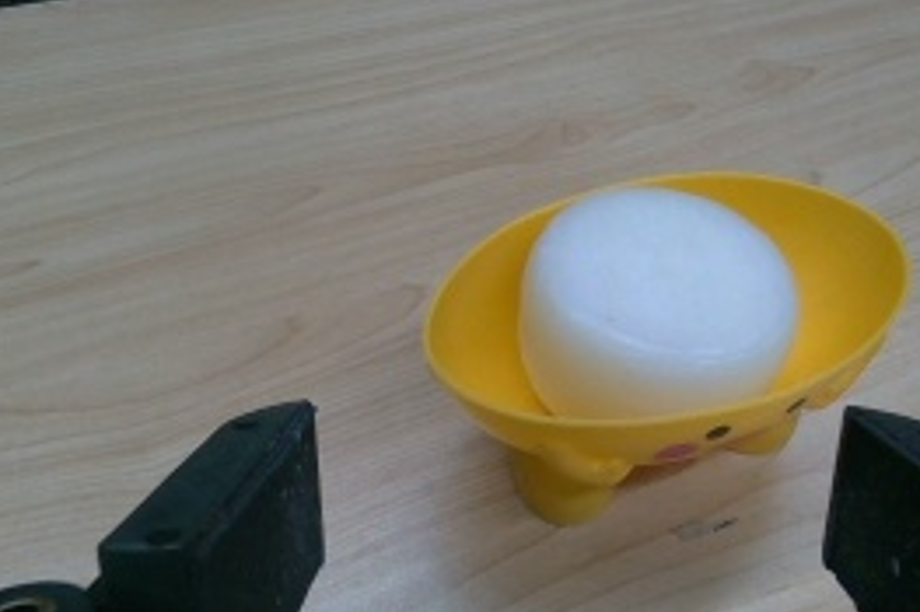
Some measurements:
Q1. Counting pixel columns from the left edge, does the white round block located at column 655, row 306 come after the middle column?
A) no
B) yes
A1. B

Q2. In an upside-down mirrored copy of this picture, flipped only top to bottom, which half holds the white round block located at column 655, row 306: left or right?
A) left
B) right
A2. B

